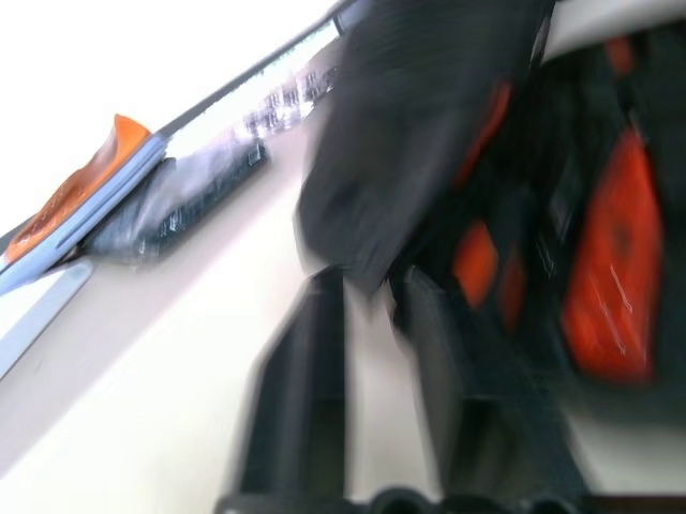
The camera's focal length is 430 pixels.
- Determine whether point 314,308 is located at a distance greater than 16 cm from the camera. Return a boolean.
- False
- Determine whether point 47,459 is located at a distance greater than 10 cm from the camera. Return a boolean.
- True
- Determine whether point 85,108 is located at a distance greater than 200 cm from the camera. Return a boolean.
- False
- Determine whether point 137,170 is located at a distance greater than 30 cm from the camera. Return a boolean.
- True
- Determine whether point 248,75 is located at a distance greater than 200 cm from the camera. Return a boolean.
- False
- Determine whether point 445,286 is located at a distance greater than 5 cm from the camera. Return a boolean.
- True
